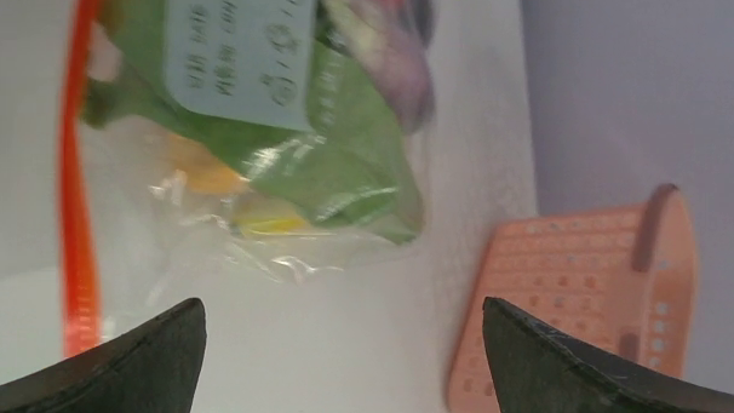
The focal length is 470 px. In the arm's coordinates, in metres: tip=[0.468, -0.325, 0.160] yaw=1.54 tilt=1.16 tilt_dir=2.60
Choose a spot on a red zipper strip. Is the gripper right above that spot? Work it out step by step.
Red zipper strip: at (76, 202)
Where the gripper would land: (142, 297)
Error right in the picture ≈ -0.053 m
Error up in the picture ≈ 0.037 m
Picture right, in the arm's axes = (cos(yaw), sin(yaw)) = (cos(1.54), sin(1.54)) = (0.031, 1.000)
Picture up, in the arm's axes = (-sin(yaw), cos(yaw)) = (-1.000, 0.031)
Move = error right · picture right + error up · picture up = -0.053 · (0.031, 1.000) + 0.037 · (-1.000, 0.031) = (-0.039, -0.052) m
New position = tip + move = (0.468, -0.325) + (-0.039, -0.052) = (0.429, -0.377) m
Distance to move = √((-0.039)² + (-0.052)²) = 0.065 m
Lined up (within 0.02 m)? 0.065 ≥ 0.02, so no
